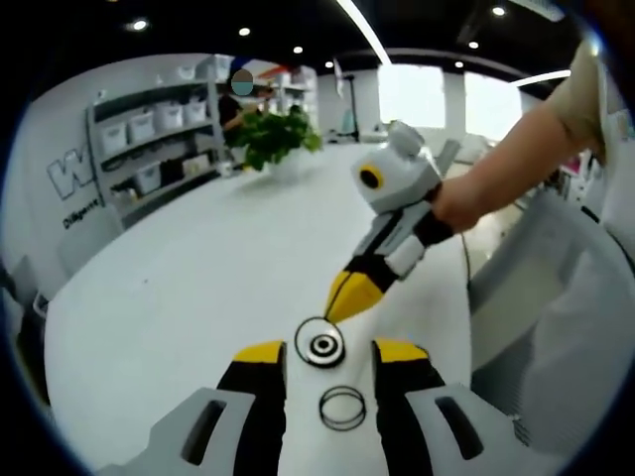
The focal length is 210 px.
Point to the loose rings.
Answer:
(342, 408)

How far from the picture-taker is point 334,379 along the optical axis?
188 mm

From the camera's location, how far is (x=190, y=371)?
188 millimetres

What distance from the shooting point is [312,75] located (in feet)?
11.085

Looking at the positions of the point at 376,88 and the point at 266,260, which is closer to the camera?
the point at 266,260

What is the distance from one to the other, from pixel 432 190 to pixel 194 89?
2.686 metres

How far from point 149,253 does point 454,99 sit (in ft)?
17.697

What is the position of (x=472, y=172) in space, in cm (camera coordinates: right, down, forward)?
(16.9, -8.3, 18.9)

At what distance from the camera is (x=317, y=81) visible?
152.26 inches

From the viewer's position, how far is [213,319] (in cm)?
26.2

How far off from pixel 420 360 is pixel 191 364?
0.861ft

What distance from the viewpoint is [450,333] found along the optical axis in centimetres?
21.1

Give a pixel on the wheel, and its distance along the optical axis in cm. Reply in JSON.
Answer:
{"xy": [323, 347], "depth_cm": 20.3}

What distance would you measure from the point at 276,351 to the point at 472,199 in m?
0.226

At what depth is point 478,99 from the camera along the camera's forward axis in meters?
2.901

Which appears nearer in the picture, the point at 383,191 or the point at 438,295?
the point at 383,191

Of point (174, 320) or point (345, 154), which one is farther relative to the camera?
point (345, 154)

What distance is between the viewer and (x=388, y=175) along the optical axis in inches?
7.06

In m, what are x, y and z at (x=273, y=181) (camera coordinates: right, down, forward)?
(-0.215, -0.261, 0.837)
